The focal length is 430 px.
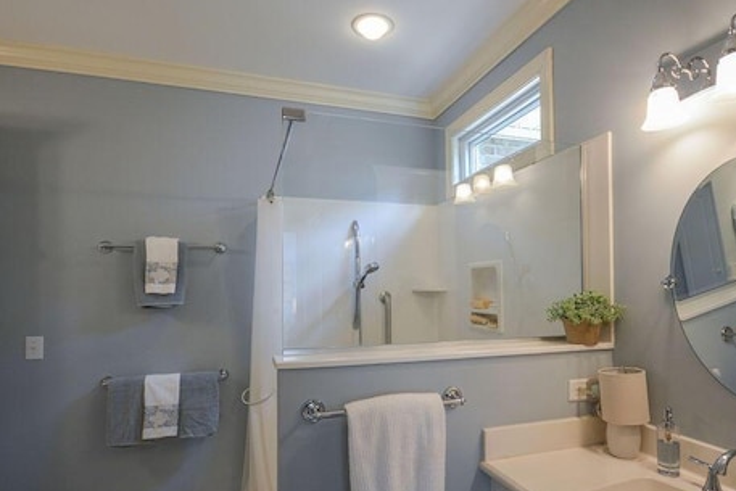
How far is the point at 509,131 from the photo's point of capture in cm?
240

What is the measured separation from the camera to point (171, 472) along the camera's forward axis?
2440mm

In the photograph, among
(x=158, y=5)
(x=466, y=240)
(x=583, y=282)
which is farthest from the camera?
(x=466, y=240)

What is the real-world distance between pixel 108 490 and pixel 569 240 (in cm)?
276

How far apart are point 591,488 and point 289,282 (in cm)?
155

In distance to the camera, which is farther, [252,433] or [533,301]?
[252,433]

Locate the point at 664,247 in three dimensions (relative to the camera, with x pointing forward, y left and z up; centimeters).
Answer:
(138, -102, -1)

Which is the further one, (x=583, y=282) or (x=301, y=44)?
(x=301, y=44)

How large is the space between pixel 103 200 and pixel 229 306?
35.6 inches

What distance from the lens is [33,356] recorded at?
2.38 metres

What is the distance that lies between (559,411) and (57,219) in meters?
2.72

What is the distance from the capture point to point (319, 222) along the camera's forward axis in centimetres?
237

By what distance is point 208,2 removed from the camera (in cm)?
211

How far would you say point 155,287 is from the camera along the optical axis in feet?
7.93

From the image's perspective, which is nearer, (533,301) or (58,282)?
(533,301)

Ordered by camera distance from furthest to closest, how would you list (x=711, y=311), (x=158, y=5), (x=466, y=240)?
(x=466, y=240) → (x=158, y=5) → (x=711, y=311)

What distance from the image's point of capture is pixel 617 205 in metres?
1.58

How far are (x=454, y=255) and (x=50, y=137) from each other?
7.75 feet

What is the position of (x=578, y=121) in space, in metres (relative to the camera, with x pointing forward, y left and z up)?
(1.80, -0.91, 0.52)

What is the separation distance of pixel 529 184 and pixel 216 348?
1997 millimetres

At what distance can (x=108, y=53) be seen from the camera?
2.58 m

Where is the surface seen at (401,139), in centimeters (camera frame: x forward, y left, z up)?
(269, -22, 65)

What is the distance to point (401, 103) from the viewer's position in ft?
9.97
